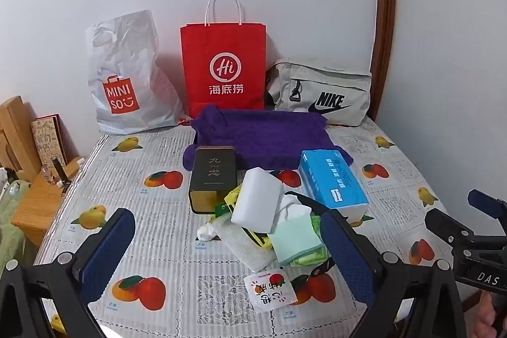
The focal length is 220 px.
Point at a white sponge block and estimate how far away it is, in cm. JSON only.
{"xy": [259, 198], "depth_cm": 29.1}
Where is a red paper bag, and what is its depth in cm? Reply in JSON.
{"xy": [224, 56], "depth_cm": 55.9}
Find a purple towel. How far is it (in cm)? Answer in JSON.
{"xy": [267, 139], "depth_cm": 56.2}
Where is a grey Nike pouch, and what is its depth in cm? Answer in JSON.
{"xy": [335, 92], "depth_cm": 59.4}
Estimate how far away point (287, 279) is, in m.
0.273
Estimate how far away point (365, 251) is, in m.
0.066
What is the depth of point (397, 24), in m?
0.547
